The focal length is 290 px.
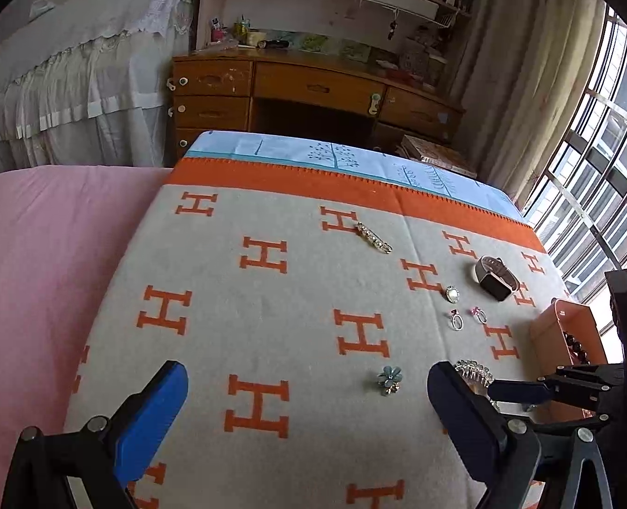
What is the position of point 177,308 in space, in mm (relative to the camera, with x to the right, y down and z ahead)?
(-119, 45, 226)

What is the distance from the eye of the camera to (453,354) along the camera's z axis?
24.2 centimetres

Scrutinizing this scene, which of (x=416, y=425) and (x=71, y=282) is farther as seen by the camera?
(x=71, y=282)

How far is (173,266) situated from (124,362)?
10.7 centimetres

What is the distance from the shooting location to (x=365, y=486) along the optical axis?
0.152 meters

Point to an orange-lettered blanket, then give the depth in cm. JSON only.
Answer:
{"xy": [259, 320], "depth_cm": 23.4}

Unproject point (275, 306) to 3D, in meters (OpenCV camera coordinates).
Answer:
(-0.034, 0.045, 0.247)

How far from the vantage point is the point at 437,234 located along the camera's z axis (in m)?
0.369

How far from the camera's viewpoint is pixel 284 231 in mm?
315

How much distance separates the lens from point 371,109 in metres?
1.010

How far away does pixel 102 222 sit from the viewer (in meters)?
0.442

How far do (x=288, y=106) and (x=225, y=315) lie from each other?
1223 millimetres

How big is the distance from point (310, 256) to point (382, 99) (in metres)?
0.954

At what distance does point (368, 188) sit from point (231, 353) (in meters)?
0.305

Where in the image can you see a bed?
(28, 256)

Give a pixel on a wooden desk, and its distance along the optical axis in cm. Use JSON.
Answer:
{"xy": [307, 89], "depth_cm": 97.0}

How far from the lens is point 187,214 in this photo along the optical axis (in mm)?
309

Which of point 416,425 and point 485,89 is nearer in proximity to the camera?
point 416,425

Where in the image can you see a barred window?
[621,164]

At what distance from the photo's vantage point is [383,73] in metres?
1.073

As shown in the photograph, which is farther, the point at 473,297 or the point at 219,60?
the point at 219,60
